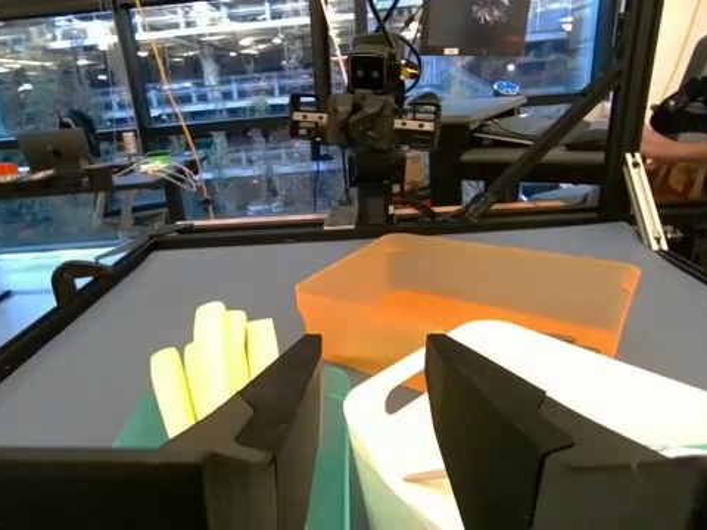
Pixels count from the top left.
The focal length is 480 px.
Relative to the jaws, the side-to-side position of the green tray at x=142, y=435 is 12 centimeters to the left.
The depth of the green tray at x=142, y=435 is 27 centimeters.
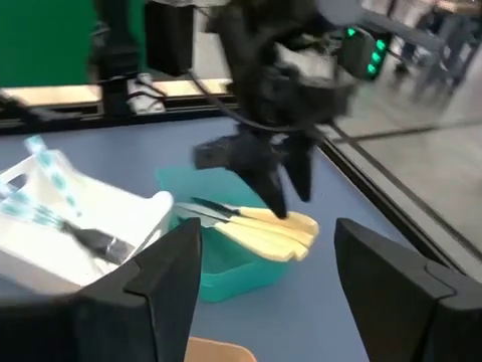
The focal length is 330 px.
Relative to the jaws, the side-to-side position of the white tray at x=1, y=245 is 23 centimeters to the left.
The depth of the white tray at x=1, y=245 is 30 centimeters.
